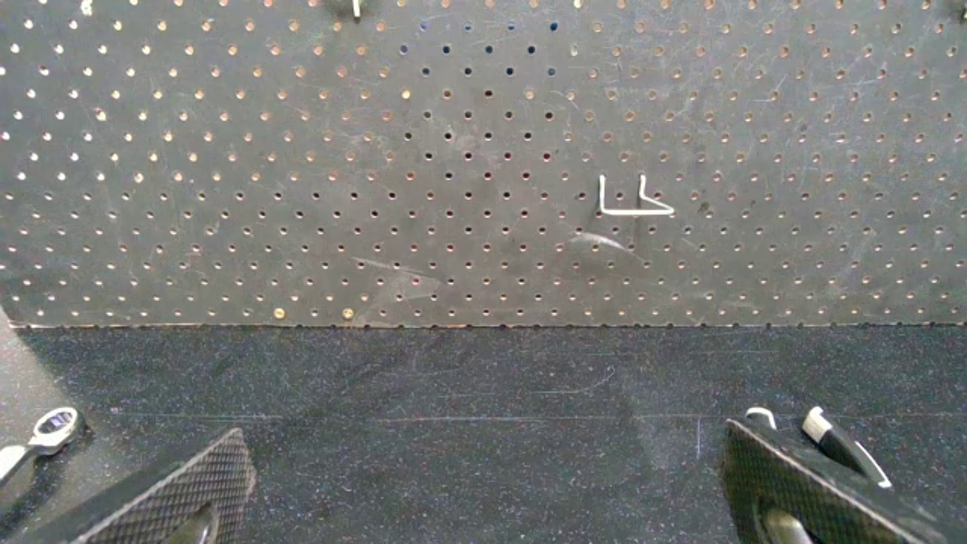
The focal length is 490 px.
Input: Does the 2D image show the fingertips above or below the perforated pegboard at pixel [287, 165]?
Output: below
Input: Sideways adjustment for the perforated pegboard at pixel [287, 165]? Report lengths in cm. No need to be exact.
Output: left by 14
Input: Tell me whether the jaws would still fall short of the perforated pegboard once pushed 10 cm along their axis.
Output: yep
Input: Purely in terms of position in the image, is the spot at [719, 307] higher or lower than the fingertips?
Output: higher
